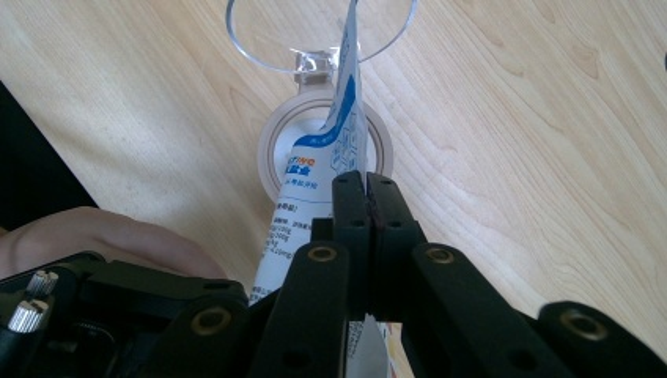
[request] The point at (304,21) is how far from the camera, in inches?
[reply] 11.4 in
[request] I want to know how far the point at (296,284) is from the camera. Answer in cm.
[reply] 6.5 cm
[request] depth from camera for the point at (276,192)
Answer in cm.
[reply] 19.3 cm
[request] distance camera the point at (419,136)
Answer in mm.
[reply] 299 mm
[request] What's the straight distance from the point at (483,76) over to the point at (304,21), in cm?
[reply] 16.6 cm
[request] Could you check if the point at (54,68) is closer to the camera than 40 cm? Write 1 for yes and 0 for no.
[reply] 1
